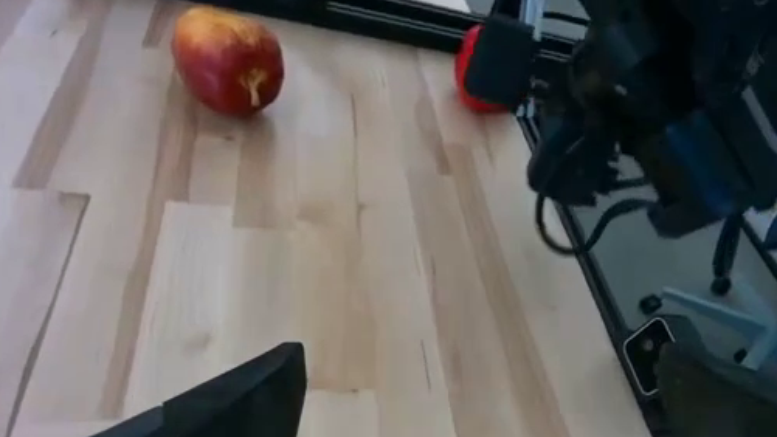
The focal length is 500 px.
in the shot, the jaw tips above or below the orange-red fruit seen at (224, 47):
below
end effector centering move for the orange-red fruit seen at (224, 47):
left by 0.169m; up by 0.088m
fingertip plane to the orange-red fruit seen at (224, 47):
0.302m
